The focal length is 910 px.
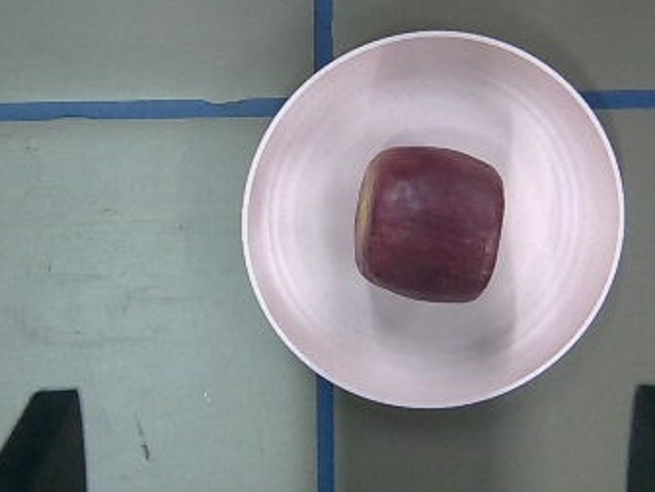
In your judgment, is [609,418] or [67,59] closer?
[67,59]

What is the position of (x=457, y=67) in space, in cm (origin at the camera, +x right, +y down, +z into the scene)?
(6.7, -9.2, 46.9)

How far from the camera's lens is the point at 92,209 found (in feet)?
1.60

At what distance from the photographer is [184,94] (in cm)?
47.8

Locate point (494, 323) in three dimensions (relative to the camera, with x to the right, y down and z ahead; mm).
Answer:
(91, 42, 506)

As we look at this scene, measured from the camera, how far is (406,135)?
48.4cm

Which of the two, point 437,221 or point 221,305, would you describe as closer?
point 437,221

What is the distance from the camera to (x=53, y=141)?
47.9 centimetres

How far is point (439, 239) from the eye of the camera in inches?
16.41

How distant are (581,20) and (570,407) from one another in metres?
0.21

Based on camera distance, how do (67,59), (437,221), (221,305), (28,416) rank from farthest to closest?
(221,305)
(67,59)
(437,221)
(28,416)

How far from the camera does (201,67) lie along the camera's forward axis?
47.5 cm

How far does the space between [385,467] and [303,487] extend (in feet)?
0.16

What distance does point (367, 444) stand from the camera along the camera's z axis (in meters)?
0.53

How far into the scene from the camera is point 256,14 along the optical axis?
471 mm

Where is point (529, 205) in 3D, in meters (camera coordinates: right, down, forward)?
(0.108, -0.022, 0.496)

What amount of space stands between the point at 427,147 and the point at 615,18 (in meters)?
0.13

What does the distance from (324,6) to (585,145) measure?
0.502 ft

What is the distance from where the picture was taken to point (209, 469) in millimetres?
524

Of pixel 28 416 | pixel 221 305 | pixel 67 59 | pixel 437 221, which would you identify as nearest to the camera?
pixel 28 416

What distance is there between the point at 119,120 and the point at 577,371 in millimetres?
289

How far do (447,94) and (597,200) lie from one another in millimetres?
95

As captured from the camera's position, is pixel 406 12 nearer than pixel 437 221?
No
